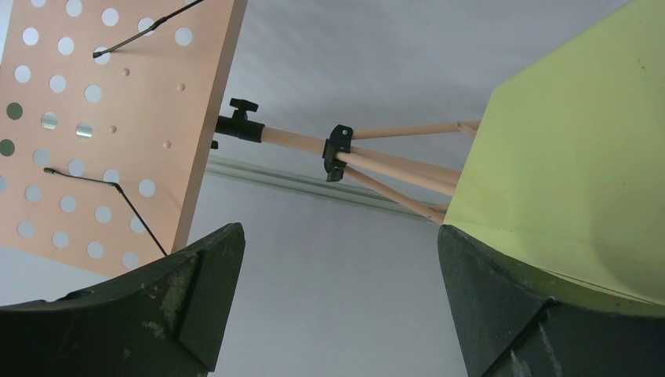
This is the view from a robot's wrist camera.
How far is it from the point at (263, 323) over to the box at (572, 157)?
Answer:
52.7 cm
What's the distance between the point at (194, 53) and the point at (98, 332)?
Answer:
36.7 cm
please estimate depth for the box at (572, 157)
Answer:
16.5 cm
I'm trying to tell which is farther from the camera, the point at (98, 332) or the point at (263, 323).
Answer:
The point at (263, 323)
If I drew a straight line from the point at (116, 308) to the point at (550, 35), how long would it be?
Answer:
57.3 cm
